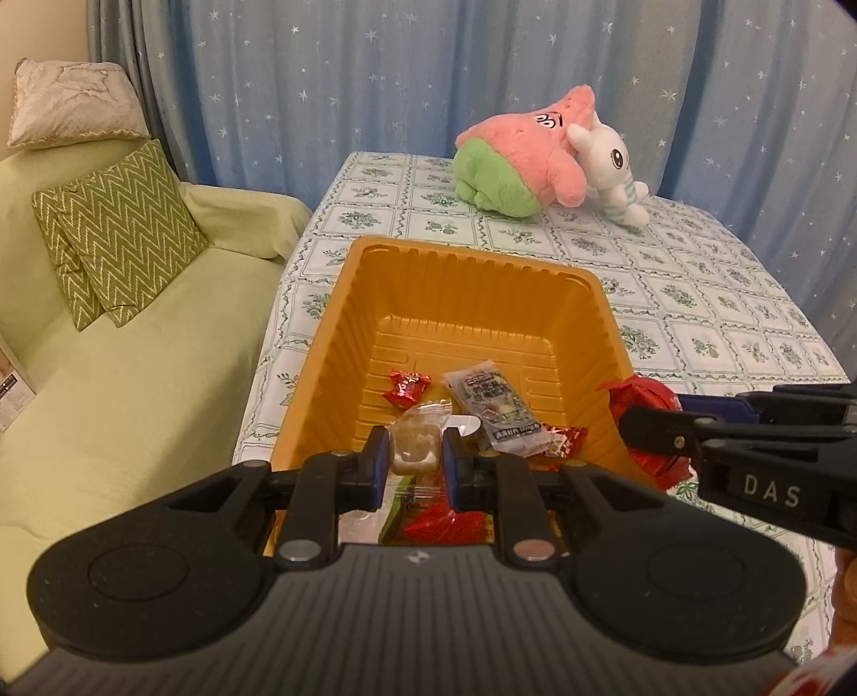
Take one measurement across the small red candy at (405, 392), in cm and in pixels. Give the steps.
Physical size ≈ 2.9 cm
Endpoints: (400, 410), (412, 372)
Apparent size = √((412 − 400)² + (410 − 372)²) = 40 px
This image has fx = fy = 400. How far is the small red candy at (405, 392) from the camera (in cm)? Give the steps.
Distance from the camera = focal length × physical size / apparent size = 400 × 2.9 / 40 = 29.0 cm
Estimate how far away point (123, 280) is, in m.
0.770
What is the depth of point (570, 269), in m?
0.333
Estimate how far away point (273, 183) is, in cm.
107.4
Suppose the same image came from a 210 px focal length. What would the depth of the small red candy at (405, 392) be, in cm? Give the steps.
Distance from the camera = focal length × physical size / apparent size = 210 × 2.9 / 40 = 15.2 cm
